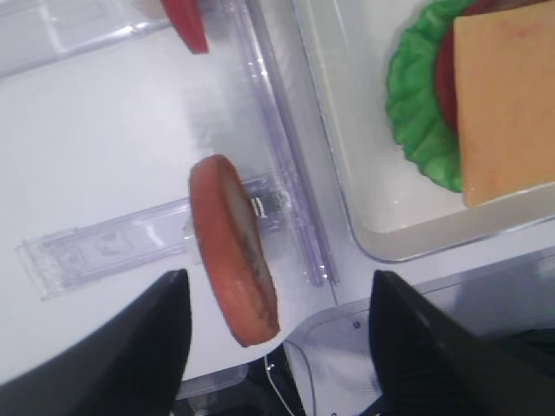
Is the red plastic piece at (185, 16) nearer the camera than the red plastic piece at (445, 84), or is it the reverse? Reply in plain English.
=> Should be the red plastic piece at (185, 16).
